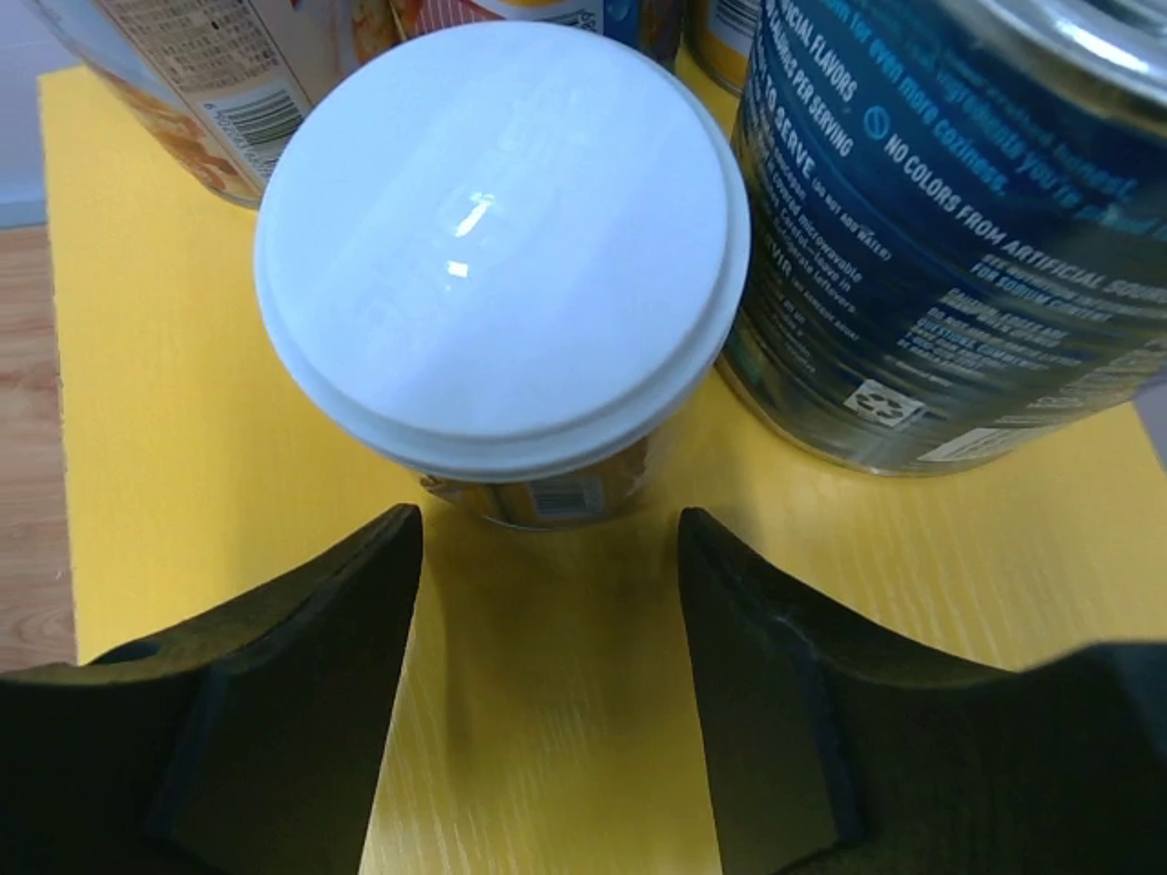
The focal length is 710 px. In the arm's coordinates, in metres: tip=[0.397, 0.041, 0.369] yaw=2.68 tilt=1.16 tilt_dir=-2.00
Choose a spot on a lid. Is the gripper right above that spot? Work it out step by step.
Lid: pixel (504, 228)
Where the gripper would land: (547, 525)
Offset right in the image ≈ 0.001 m
Offset up in the image ≈ 0.026 m
Image right, in the arm's axes = (cos(yaw), sin(yaw)) = (cos(2.68), sin(2.68)) = (-0.895, 0.445)
Image up, in the arm's axes = (-sin(yaw), cos(yaw)) = (-0.445, -0.895)
Move = offset right × image right + offset up × image up = 0.001 × (-0.895, 0.445) + 0.026 × (-0.445, -0.895) = (-0.012, -0.023) m
New position = tip + move = (0.397, 0.041) + (-0.012, -0.023) = (0.385, 0.018) m
Length of the move = √((-0.012)² + (-0.023)²) = 0.026 m
Lined up (within 0.02 m)? 0.026 ≥ 0.02, so no
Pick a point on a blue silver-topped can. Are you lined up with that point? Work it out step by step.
Blue silver-topped can: pixel (954, 159)
Where the gripper would land: (547, 525)
Offset right in the image ≈ 0.048 m
Offset up in the image ≈ 0.020 m
Image right, in the arm's axes = (cos(yaw), sin(yaw)) = (cos(2.68), sin(2.68)) = (-0.895, 0.445)
Image up, in the arm's axes = (-sin(yaw), cos(yaw)) = (-0.445, -0.895)
Move = offset right × image right + offset up × image up = 0.048 × (-0.895, 0.445) + 0.020 × (-0.445, -0.895) = (-0.052, 0.003) m
New position = tip + move = (0.397, 0.041) + (-0.052, 0.003) = (0.345, 0.044) m
Length of the move = √((-0.052)² + 0.003²) = 0.052 m
Lined up (within 0.02 m)? 0.052 ≥ 0.02, so no
